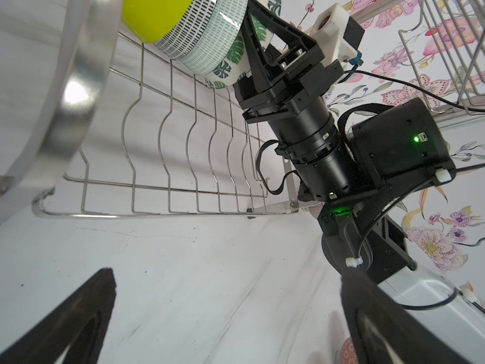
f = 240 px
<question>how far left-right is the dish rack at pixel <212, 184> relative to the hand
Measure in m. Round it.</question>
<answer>Should be 0.02 meters left.</answer>
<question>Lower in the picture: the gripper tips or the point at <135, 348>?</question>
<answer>In the picture, the point at <135, 348> appears lower than the gripper tips.</answer>
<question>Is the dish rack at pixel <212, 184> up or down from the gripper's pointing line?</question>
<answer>It's down.</answer>
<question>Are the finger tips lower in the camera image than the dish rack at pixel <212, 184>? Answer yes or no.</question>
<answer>Yes.</answer>
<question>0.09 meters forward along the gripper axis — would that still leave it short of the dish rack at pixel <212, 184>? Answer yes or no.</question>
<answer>yes</answer>
